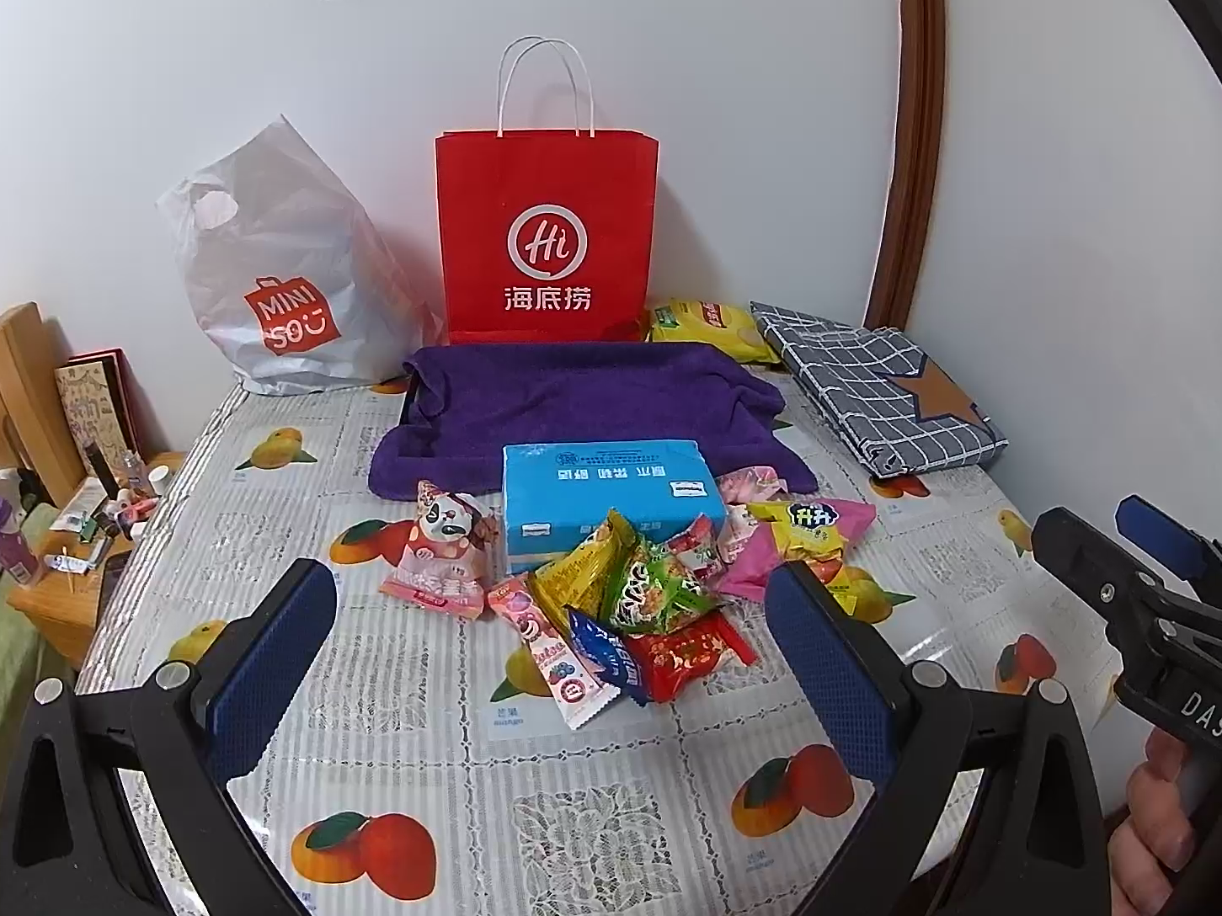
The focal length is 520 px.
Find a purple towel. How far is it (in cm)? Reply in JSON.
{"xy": [482, 399], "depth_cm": 54.1}
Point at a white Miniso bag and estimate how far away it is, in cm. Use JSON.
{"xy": [296, 285], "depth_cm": 46.8}
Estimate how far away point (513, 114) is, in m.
0.55
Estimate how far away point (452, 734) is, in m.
0.25
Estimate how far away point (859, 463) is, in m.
0.47
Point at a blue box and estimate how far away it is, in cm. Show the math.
Location: (562, 491)
Edges: (504, 510), (714, 484)
Size in the image = √((714 − 504)² + (510 − 484)²) = 212 px
Actual size ≈ 15.1 cm
Depth = focal length × actual size / size in the image = 520 × 15.1 / 212 = 37.0 cm
